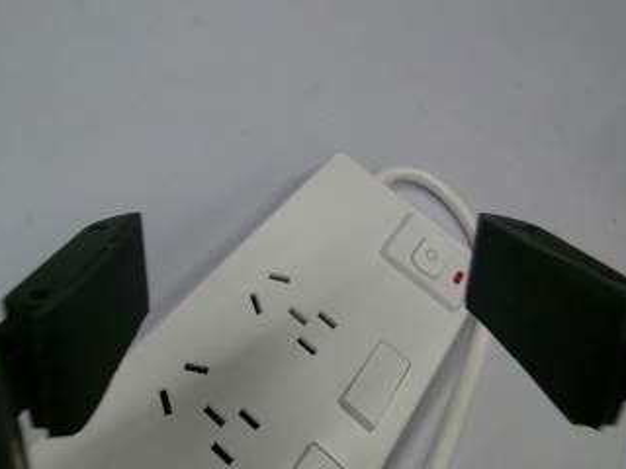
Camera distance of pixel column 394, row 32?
roughly 11.5 in
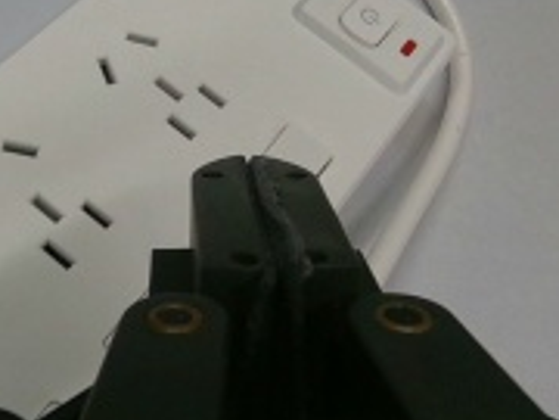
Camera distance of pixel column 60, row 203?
roughly 5.8 in
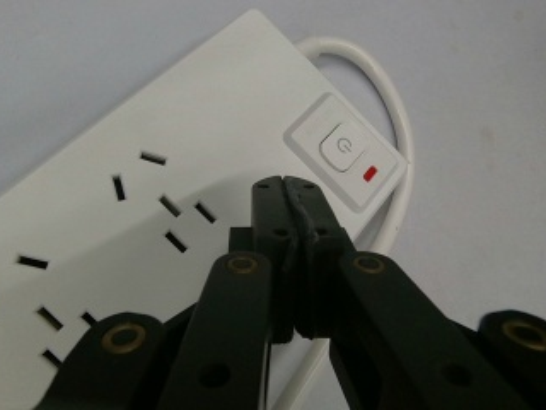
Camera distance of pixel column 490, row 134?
roughly 7.6 in
